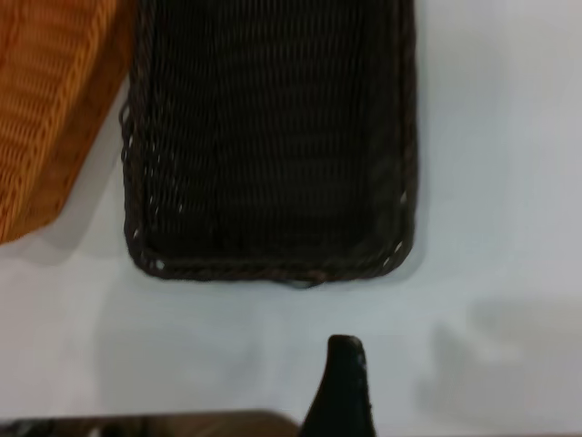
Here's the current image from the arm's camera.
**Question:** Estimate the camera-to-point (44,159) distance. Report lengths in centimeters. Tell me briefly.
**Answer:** That's 44.6 cm.

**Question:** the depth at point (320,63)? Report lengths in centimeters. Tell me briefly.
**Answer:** Somewhere near 47.3 cm.

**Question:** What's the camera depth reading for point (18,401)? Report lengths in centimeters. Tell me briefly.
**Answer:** Estimated at 50.6 cm.

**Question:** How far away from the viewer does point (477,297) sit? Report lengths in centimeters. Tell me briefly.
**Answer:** I'd say 41.4 cm.

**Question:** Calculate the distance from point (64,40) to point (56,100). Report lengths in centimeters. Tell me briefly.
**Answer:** Estimated: 12.5 cm.

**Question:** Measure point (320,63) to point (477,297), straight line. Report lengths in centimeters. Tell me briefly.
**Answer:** Roughly 23.0 cm in a straight line.

